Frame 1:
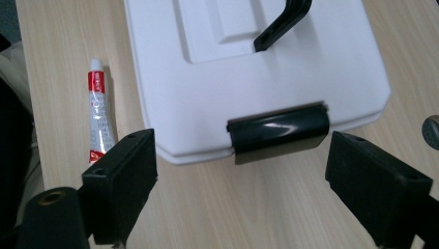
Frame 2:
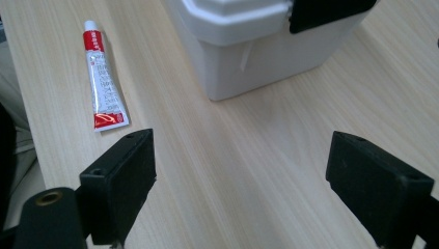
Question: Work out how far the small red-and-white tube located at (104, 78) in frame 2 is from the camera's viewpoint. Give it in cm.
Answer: 24.0

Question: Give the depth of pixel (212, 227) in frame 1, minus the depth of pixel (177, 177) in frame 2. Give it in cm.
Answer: 4.9

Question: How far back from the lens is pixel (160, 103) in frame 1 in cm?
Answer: 14.9

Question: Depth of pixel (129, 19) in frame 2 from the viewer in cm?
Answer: 28.5

